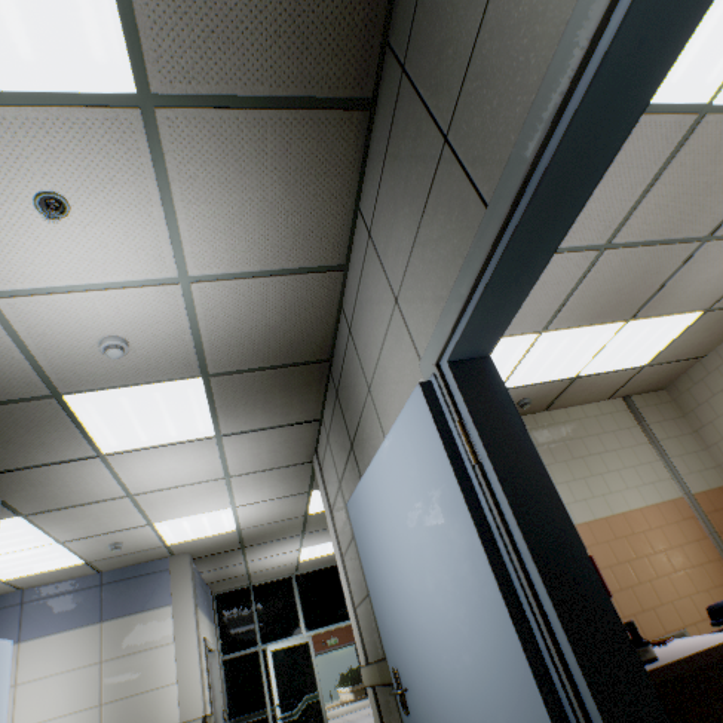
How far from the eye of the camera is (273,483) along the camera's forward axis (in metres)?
5.69

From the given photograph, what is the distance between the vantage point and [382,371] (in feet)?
8.93

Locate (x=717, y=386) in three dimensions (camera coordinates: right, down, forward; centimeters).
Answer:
(446, 33, 596)

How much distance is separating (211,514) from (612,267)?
524 centimetres

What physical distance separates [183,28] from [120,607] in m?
7.16

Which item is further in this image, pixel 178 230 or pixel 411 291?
pixel 178 230

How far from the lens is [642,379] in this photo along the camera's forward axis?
6.12 m

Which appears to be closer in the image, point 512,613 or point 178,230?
point 512,613

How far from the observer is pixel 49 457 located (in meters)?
3.94

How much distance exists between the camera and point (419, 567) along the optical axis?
2.08 m

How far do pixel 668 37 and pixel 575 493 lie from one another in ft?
17.5

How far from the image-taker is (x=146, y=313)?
9.66 feet

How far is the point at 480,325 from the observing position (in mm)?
1767

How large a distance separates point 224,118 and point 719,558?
21.5ft

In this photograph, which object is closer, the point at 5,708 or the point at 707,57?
the point at 707,57

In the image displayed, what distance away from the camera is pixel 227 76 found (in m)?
2.03

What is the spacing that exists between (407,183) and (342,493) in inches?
117

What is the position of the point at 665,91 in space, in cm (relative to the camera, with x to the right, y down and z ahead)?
(164, -144, 267)

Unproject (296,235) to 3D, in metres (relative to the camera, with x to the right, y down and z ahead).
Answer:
(-0.37, -0.71, 2.77)

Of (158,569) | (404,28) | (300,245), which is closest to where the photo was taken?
(404,28)

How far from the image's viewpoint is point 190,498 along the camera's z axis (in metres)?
5.39

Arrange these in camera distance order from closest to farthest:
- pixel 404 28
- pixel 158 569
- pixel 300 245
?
pixel 404 28
pixel 300 245
pixel 158 569

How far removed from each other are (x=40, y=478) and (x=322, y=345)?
286cm
